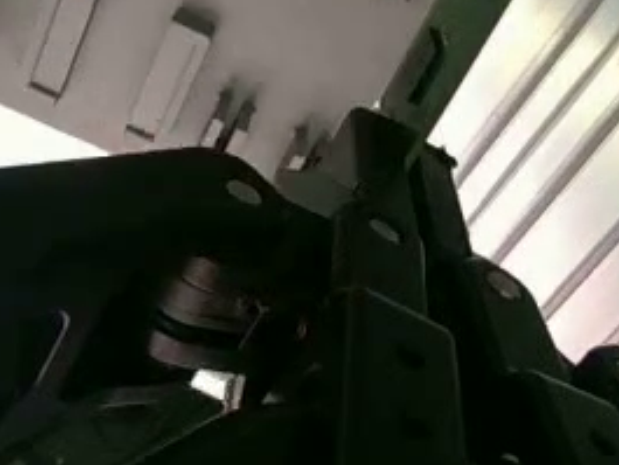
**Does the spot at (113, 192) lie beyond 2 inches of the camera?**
Yep

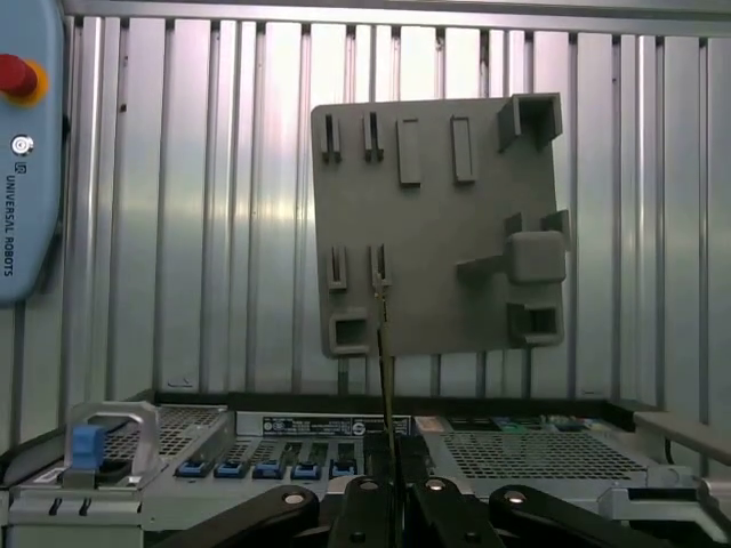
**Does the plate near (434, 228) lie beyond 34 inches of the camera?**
Nope

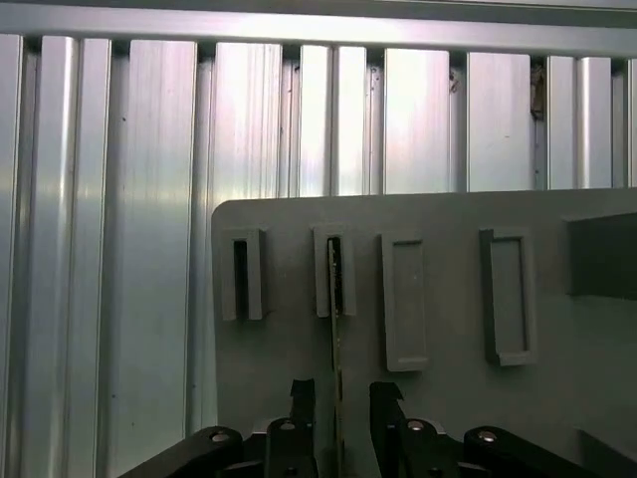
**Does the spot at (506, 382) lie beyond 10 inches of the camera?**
Nope

